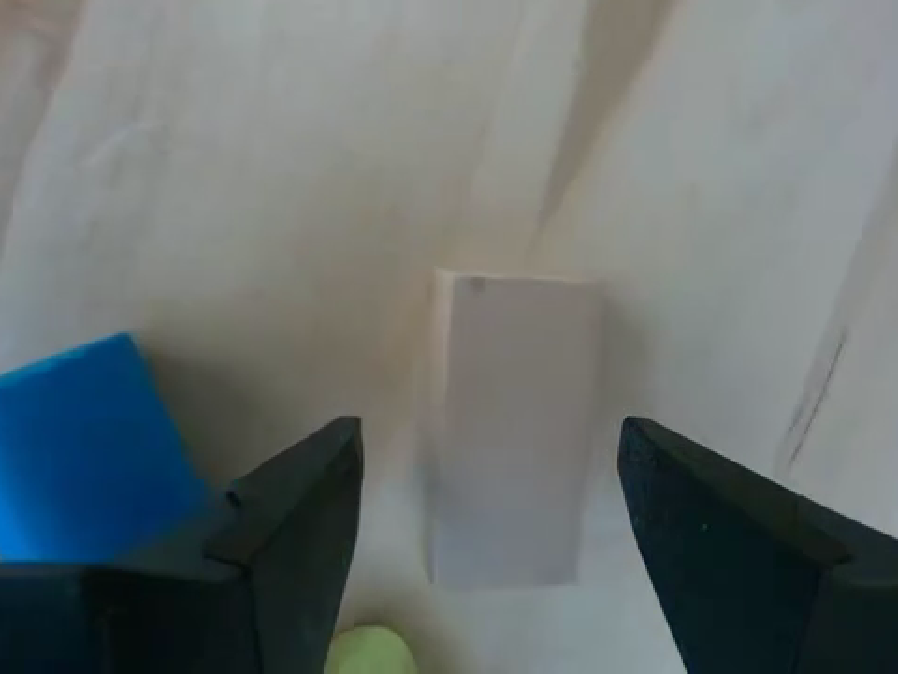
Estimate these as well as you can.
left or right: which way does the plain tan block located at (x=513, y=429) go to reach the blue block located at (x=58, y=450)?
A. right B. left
B
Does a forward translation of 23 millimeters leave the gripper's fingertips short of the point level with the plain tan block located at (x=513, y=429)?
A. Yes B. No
B
